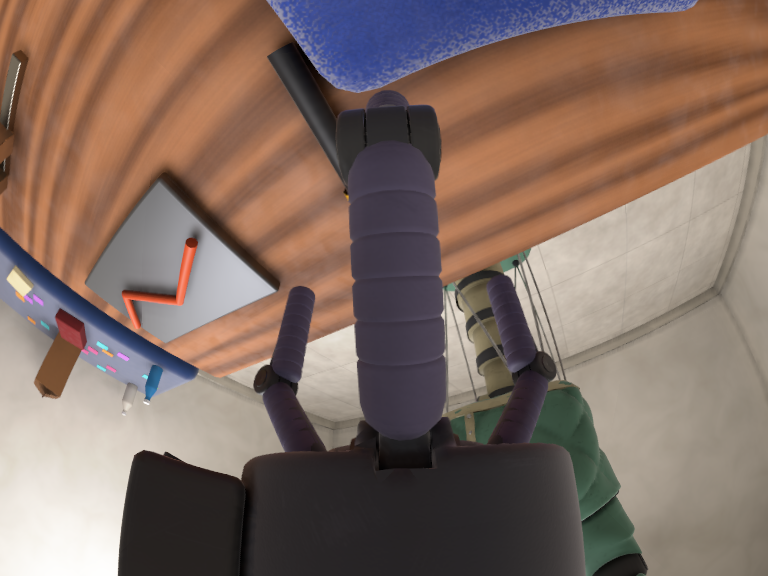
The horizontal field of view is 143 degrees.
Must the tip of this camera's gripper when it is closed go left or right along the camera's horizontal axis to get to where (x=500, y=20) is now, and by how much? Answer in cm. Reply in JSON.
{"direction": "right", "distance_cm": 4.8}

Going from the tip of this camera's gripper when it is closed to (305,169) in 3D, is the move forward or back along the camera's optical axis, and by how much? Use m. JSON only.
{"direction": "forward", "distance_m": 0.079}

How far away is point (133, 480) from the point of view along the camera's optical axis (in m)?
0.032

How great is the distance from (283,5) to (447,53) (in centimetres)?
8.3

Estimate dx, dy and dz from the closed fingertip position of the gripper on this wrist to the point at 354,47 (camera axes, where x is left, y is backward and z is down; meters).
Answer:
(0.019, 0.022, -0.089)

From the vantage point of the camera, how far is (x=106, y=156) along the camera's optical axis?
0.174 m

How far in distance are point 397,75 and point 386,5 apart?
0.128ft

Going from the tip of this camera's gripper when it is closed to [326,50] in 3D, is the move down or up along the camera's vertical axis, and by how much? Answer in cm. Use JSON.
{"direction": "up", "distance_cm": 9.1}

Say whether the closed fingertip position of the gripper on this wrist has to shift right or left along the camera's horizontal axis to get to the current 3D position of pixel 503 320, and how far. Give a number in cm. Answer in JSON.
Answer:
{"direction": "right", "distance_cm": 4.7}

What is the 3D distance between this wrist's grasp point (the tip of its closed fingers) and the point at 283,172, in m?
0.131

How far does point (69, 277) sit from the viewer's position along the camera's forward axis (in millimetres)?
285

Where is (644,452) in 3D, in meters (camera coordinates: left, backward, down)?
(-1.878, -1.432, 1.186)

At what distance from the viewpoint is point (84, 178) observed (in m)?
0.184

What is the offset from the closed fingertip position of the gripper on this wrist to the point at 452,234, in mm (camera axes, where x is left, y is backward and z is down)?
(-53, -128, -27)

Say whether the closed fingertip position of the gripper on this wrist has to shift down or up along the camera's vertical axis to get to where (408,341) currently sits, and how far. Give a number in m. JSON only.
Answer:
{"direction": "down", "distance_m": 0.027}

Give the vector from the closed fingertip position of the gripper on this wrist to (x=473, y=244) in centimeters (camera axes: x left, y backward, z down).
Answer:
(-7.5, -13.7, -1.9)

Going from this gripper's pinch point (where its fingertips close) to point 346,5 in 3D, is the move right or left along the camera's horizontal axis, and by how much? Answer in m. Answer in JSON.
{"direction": "left", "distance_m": 0.022}

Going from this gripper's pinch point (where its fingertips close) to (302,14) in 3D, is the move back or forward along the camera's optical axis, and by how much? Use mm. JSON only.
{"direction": "back", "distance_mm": 34}

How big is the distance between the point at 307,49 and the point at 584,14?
0.476ft

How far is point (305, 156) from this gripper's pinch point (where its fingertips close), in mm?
120
